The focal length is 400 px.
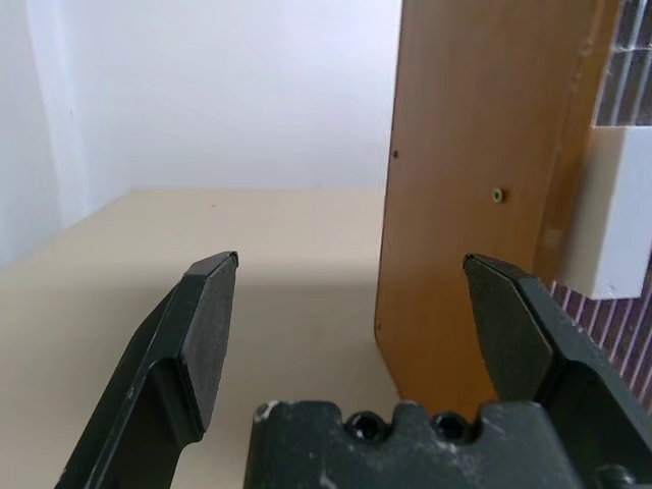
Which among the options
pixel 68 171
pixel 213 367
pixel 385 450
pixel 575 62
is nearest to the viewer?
pixel 385 450

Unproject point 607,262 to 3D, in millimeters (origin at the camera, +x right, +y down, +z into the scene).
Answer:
(87, 5, 124)

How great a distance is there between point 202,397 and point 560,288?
0.121 metres

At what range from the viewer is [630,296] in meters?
0.131

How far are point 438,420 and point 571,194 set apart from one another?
9.5cm

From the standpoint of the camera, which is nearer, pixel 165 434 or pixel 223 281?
pixel 165 434

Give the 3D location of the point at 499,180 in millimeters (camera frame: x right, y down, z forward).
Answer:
(60, -23, 141)

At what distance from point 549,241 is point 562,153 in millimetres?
29

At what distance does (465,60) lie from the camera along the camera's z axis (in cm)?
16.6

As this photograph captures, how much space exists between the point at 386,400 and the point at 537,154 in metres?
0.183

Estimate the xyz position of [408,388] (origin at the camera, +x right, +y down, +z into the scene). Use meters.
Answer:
(0.046, 0.082, 0.231)

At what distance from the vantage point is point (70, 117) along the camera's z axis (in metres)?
0.683

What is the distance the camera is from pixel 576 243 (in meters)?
0.130

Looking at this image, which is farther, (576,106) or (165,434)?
(576,106)

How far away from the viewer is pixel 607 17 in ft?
0.341

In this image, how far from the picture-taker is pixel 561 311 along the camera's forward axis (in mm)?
77

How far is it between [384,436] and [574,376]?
3.5 cm

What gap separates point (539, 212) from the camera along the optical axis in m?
0.125

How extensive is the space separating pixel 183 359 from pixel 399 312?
0.193 meters

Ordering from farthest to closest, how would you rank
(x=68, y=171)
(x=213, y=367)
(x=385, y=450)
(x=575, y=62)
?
(x=68, y=171) → (x=575, y=62) → (x=213, y=367) → (x=385, y=450)

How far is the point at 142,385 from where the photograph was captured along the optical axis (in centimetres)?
6.2

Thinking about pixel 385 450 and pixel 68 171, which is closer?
pixel 385 450

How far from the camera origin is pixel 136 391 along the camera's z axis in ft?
0.202
